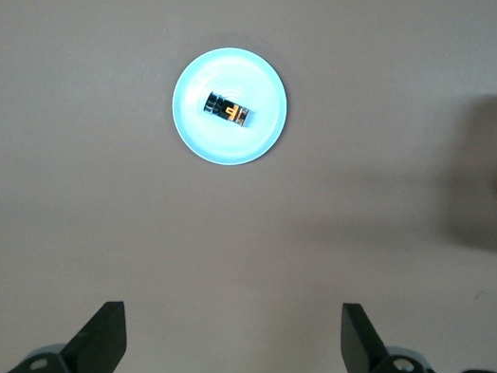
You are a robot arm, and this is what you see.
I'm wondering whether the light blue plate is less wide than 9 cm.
No.
